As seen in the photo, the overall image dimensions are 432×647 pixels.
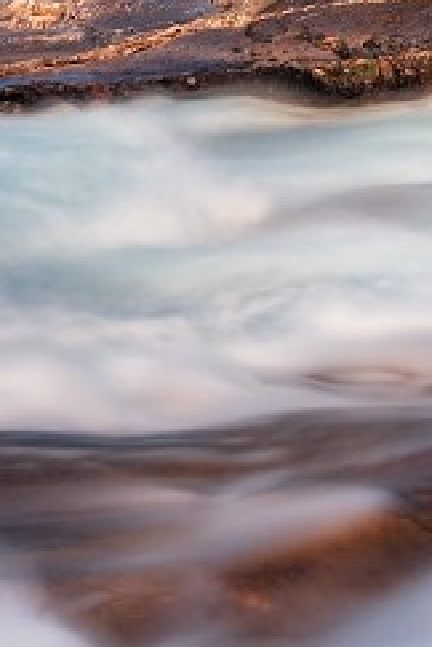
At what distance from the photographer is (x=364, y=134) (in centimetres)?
1449

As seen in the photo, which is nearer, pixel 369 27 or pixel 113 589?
pixel 113 589

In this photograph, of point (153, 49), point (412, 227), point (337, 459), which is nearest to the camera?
point (337, 459)

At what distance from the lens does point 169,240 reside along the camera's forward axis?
1174 cm

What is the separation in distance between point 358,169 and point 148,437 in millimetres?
6981

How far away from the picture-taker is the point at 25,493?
6.12m

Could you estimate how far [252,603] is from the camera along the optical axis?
5061mm

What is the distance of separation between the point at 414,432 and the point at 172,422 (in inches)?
62.5

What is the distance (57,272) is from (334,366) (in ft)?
12.2

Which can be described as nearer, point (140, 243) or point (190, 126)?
point (140, 243)

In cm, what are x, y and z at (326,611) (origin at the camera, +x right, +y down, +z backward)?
(45, 115, -500)

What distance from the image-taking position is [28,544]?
561 cm

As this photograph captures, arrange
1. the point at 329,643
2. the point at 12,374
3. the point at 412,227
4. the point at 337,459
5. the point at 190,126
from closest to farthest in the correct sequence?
the point at 329,643, the point at 337,459, the point at 12,374, the point at 412,227, the point at 190,126

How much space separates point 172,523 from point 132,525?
0.18 metres

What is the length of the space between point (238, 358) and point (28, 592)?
3150mm

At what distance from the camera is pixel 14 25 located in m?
21.2

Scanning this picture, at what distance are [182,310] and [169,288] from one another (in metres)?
0.67

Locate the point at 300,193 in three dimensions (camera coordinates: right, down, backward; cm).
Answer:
(90, -141, -1272)

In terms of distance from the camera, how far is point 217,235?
11836 millimetres

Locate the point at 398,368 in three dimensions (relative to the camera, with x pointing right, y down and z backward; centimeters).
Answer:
(118, 29, -772)

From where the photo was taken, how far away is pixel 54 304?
9.79 m

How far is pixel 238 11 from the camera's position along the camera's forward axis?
1908 cm

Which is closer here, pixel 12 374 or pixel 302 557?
pixel 302 557
